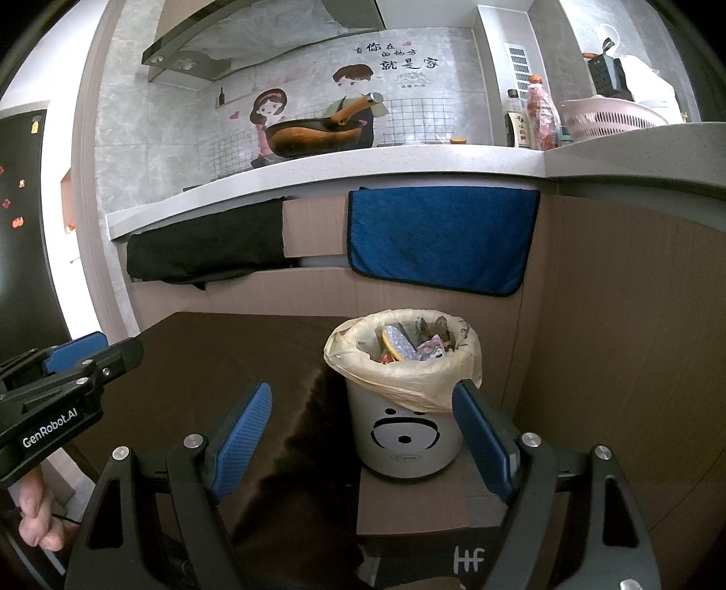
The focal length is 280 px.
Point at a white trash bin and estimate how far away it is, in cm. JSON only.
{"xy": [407, 433], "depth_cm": 41.9}
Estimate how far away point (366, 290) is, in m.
0.593
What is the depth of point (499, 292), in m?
0.518
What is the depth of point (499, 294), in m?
0.520
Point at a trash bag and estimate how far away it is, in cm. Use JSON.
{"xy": [422, 385], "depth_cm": 37.5}
